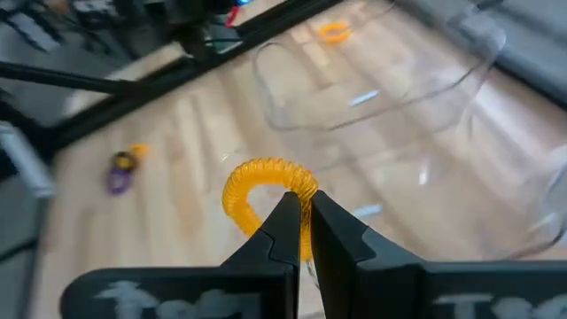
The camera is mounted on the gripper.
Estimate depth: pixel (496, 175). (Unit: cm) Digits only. 31.5
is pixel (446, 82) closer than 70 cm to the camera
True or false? true
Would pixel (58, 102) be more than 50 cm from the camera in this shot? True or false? true
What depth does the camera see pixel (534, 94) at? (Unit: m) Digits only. 0.353
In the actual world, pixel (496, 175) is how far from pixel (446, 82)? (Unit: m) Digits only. 0.152
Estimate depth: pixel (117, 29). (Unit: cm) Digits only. 35.1
